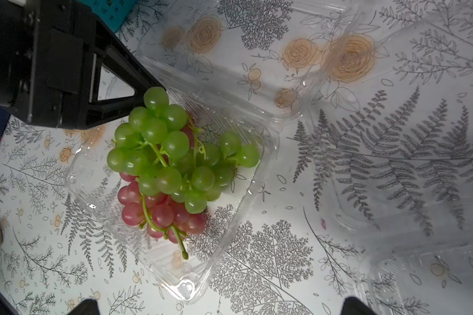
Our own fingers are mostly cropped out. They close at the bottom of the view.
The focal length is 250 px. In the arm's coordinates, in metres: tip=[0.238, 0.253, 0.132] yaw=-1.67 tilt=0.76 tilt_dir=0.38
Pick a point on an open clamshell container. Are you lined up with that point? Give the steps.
Open clamshell container: pixel (184, 287)
Spot straight below the gripper: (276, 265)
Gap right in the image ≈ -0.087 m
Gap up in the image ≈ -0.025 m
Image right, in the arm's axes = (cos(yaw), sin(yaw)) = (cos(-1.67), sin(-1.67)) = (-0.099, -0.995)
Image up, in the arm's axes = (-sin(yaw), cos(yaw)) = (0.995, -0.099)
Move = gap right * image right + gap up * image up = -0.087 * (-0.099, -0.995) + (-0.025) * (0.995, -0.099) = (-0.016, 0.089) m
New position = tip + move = (0.238, 0.253) + (-0.016, 0.089) = (0.222, 0.342) m
Distance to move = sqrt((-0.016)^2 + 0.089^2) = 0.090 m
Lined up (within 0.02 m)? 0.090 >= 0.02, so no
